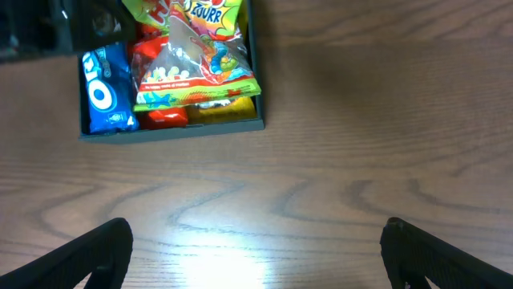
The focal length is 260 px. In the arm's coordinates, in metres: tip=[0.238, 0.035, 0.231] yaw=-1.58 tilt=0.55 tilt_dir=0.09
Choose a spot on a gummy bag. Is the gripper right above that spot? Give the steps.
Gummy bag: at (198, 72)
Going straight down, the gripper lands at: (266, 192)
Offset right in the picture: about -0.065 m
Offset up in the picture: about 0.121 m
Picture right, in the arm's axes = (cos(yaw), sin(yaw)) = (cos(-1.58), sin(-1.58)) = (-0.009, -1.000)
Picture up, in the arm's axes = (-sin(yaw), cos(yaw)) = (1.000, -0.009)
Move = offset right * picture right + offset up * picture up = -0.065 * (-0.009, -1.000) + 0.121 * (1.000, -0.009) = (0.122, 0.064) m
Goal = tip + move = (0.238, 0.035) + (0.122, 0.064) = (0.360, 0.099) m
Length of the move = sqrt(0.122^2 + 0.064^2) = 0.138 m
Lined up (within 0.02 m)? 0.138 >= 0.02, so no
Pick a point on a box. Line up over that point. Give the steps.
Box: at (141, 136)
Going straight down, the gripper lands at: (266, 192)
Offset right in the picture: about -0.141 m
Offset up in the picture: about 0.066 m
Picture right, in the arm's axes = (cos(yaw), sin(yaw)) = (cos(-1.58), sin(-1.58)) = (-0.009, -1.000)
Picture up, in the arm's axes = (-sin(yaw), cos(yaw)) = (1.000, -0.009)
Move = offset right * picture right + offset up * picture up = -0.141 * (-0.009, -1.000) + 0.066 * (1.000, -0.009) = (0.067, 0.140) m
Goal = tip + move = (0.238, 0.035) + (0.067, 0.140) = (0.305, 0.175) m
Length of the move = sqrt(0.067^2 + 0.140^2) = 0.155 m
Lined up before moving (within 0.02 m)? 0.155 >= 0.02, so no
